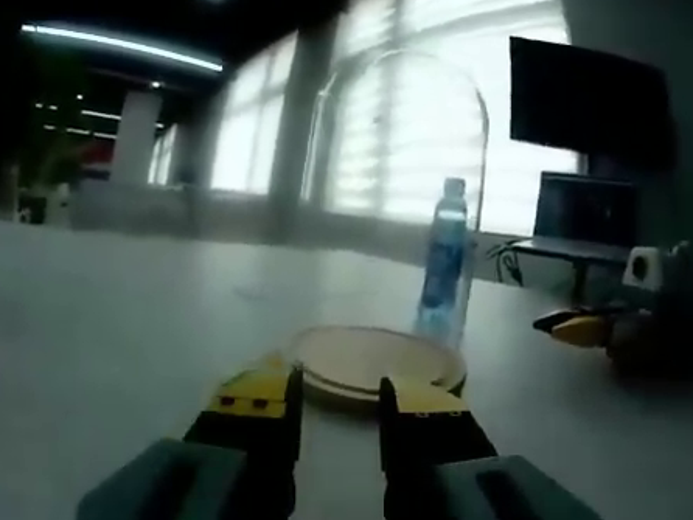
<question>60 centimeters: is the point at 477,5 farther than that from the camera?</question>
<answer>Yes.</answer>
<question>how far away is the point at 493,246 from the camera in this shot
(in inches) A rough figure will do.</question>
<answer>That's 57 inches.</answer>
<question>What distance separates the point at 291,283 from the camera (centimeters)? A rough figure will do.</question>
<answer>64 centimeters, roughly.</answer>
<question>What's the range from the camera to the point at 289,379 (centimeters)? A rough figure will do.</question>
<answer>That's 10 centimeters.</answer>
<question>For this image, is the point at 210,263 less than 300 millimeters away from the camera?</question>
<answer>No.</answer>
